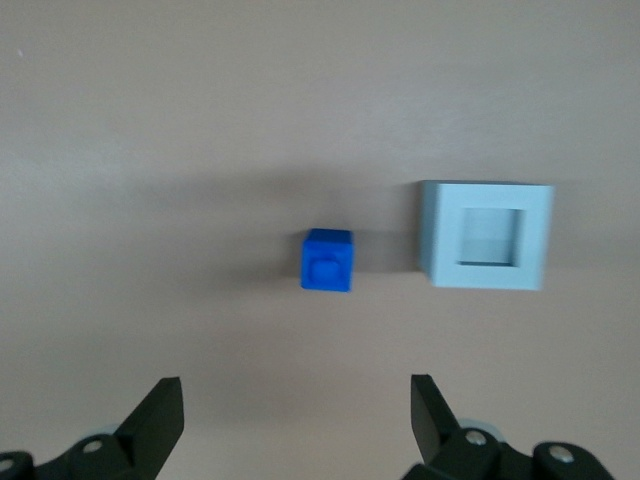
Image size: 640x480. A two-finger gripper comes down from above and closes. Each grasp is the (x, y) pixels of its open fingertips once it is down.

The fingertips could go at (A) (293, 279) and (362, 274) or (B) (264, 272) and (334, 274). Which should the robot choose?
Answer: A

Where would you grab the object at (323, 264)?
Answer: [[292, 258], [363, 262]]

